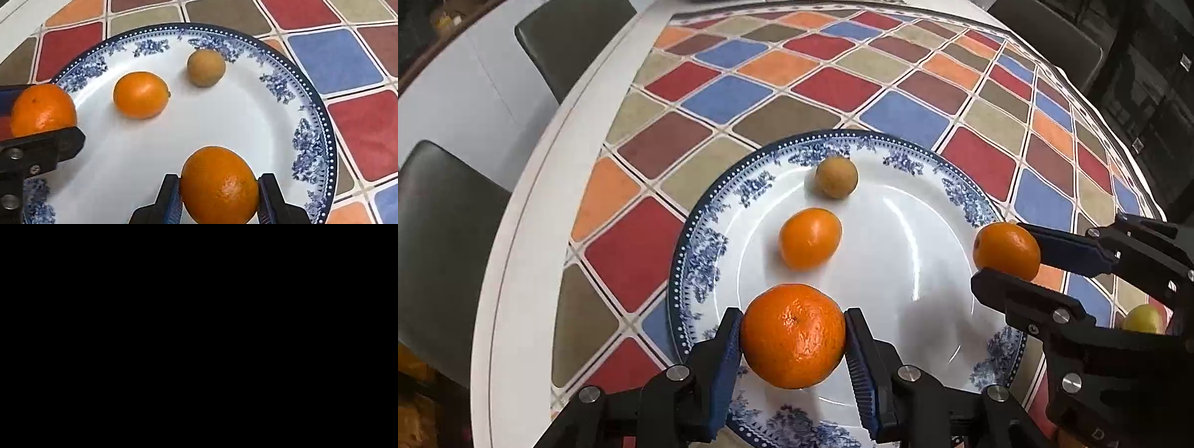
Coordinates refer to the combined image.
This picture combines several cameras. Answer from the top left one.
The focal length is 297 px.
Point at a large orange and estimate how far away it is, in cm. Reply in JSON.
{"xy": [43, 109], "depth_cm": 13.2}
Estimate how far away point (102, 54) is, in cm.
22.9
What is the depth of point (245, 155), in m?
0.185
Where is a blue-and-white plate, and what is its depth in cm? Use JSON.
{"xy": [311, 128], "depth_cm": 18.6}
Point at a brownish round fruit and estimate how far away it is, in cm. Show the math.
Location: (206, 67)
Edge pixels: (186, 68), (226, 68)
Span in the image = 226 - 186 = 40 px
Physical span ~ 2.8 cm
Depth = focal length * physical span / span in the image = 297 * 2.8 / 40 = 20.8 cm
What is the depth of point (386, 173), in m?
0.177
